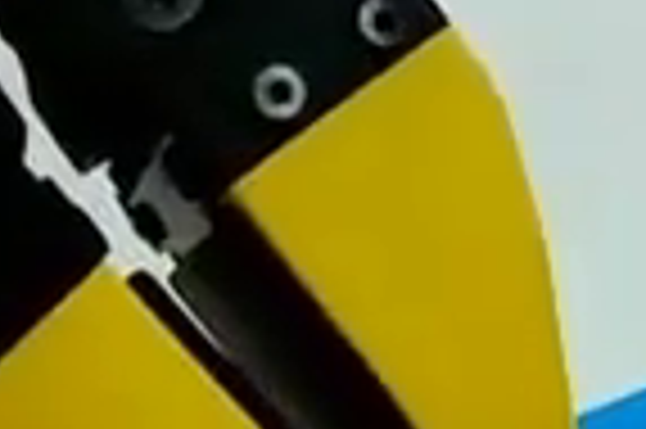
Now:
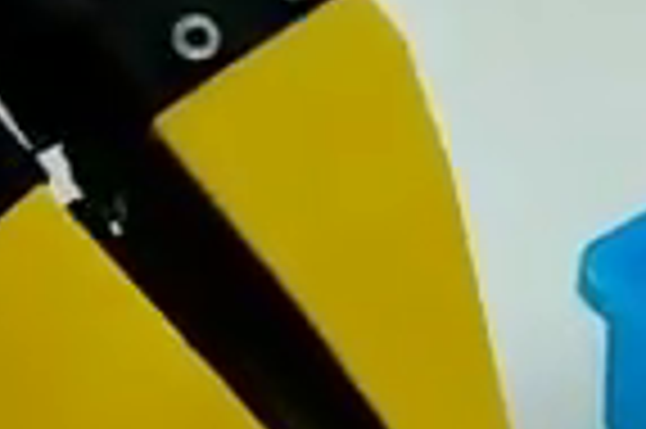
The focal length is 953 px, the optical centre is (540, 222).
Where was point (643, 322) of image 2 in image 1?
out of view
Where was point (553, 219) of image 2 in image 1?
hidden
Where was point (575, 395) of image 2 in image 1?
out of view
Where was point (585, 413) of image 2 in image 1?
out of view
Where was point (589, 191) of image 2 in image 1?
hidden
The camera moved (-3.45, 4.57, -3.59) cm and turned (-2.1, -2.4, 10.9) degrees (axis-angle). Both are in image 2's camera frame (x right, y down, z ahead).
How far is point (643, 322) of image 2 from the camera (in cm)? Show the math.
Same point in image 1: out of view, so can't triangulate
Depth ≈ 19.2 cm
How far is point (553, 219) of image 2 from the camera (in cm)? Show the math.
Same point in image 1: hidden, so can't triangulate
Depth ≈ 29.9 cm
